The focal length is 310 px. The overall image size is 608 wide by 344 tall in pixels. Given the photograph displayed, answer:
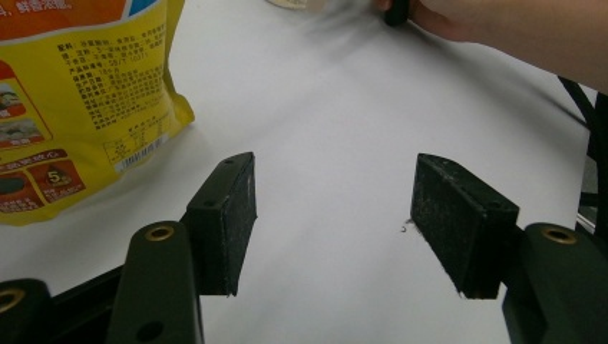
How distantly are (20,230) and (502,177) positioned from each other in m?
0.340

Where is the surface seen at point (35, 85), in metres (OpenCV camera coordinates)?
(-0.092, -0.030, 0.106)

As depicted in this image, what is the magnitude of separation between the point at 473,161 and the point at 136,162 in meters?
0.263

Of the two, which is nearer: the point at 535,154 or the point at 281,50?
the point at 281,50

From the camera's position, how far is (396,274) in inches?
7.89

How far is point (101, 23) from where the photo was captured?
0.105m

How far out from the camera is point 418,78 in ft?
1.010

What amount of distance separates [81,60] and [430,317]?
0.222m

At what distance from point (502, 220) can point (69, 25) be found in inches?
5.50

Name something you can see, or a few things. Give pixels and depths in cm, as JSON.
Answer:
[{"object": "pouch", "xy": [78, 108], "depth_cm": 12.0}]

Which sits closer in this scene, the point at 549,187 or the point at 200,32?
the point at 200,32

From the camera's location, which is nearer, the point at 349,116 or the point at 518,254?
the point at 518,254

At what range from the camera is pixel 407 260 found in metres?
0.208

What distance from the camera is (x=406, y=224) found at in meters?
0.222

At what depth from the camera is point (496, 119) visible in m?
0.310

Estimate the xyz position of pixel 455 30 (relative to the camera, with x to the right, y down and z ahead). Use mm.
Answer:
(157, -147, 320)

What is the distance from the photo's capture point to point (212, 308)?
0.162 m

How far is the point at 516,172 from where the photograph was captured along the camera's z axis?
28.0 cm
